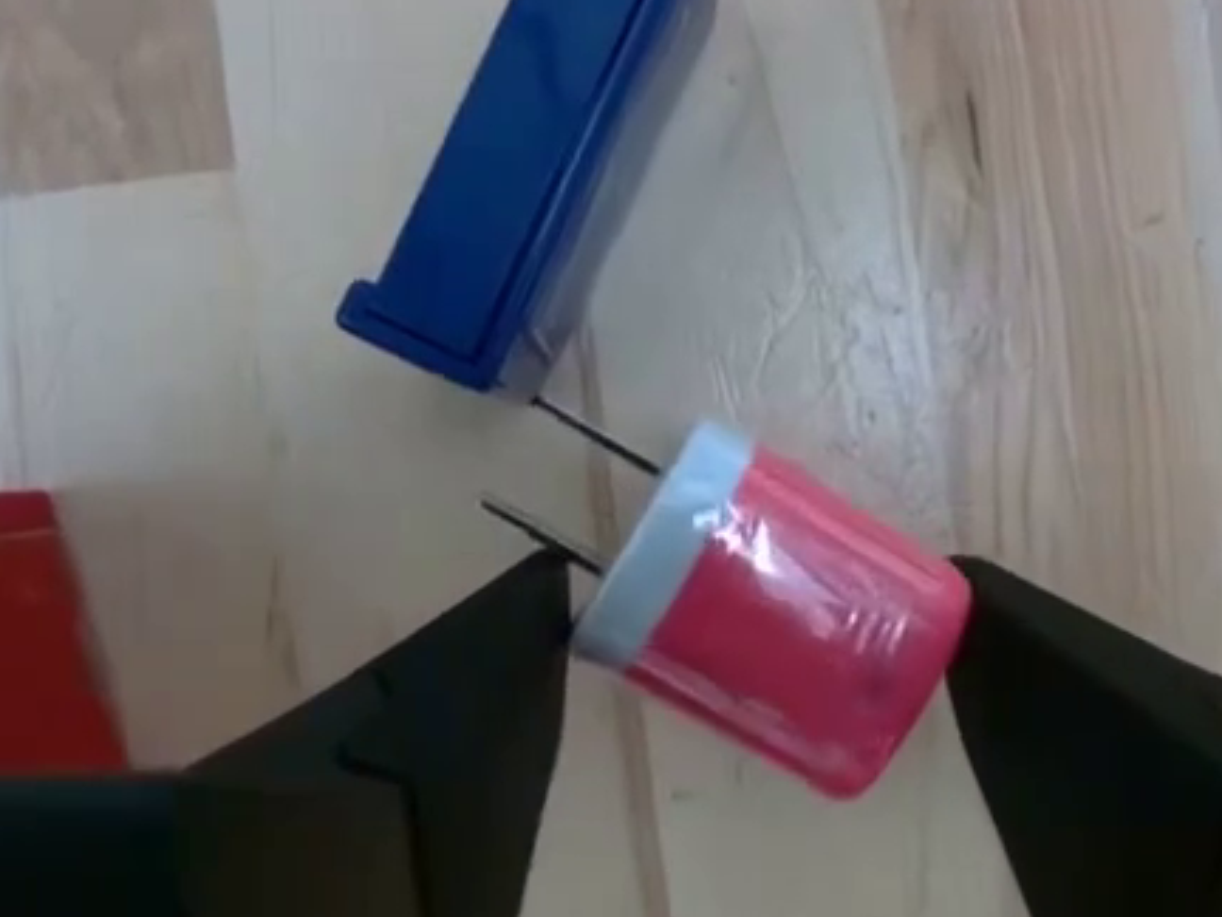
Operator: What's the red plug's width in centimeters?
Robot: 3.2 cm
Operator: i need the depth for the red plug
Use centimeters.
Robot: 8.5 cm
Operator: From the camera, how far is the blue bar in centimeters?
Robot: 8.7 cm
